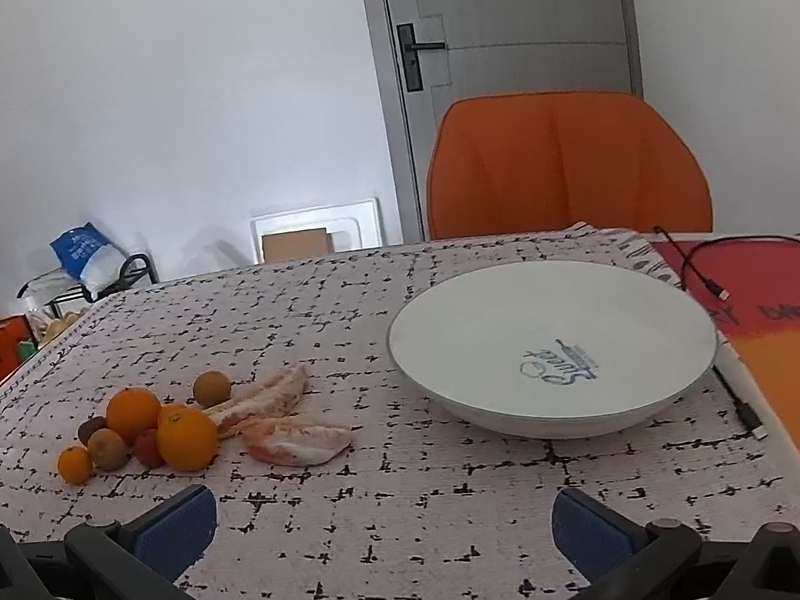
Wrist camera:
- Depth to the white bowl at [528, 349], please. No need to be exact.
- 35 cm
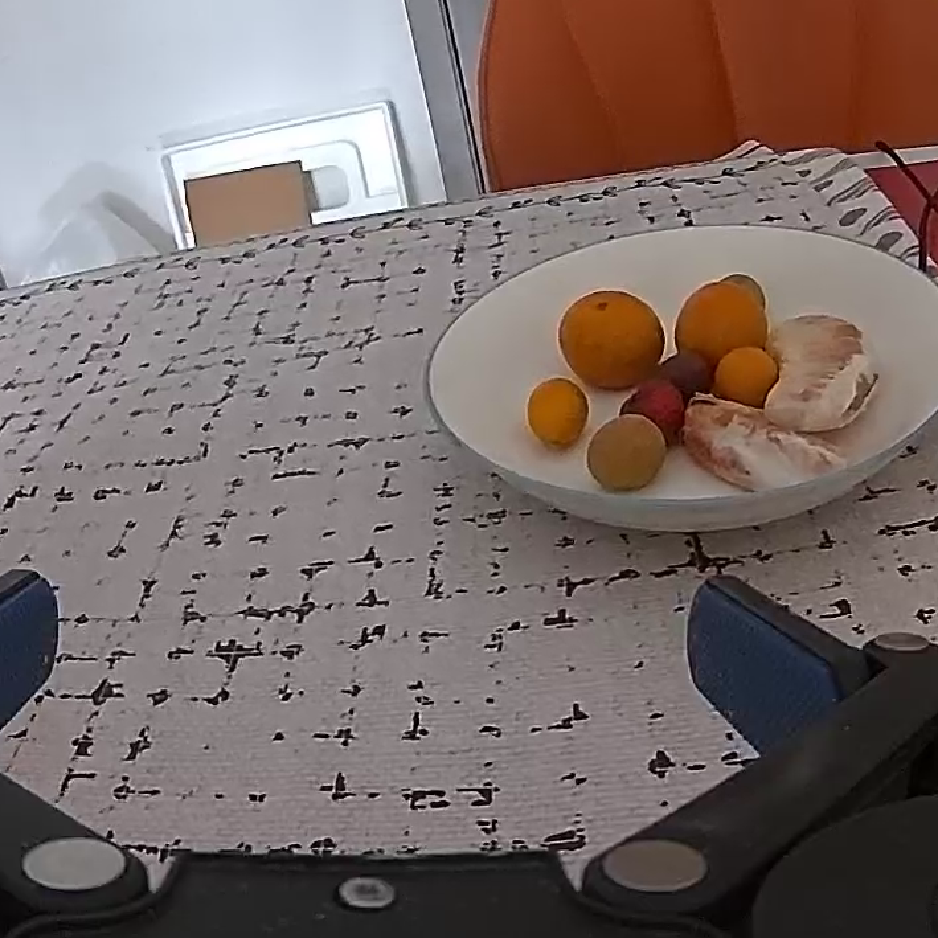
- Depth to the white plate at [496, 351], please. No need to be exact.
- 40 cm
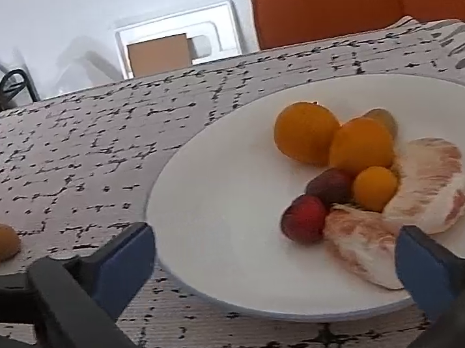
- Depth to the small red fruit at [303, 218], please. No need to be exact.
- 23 cm
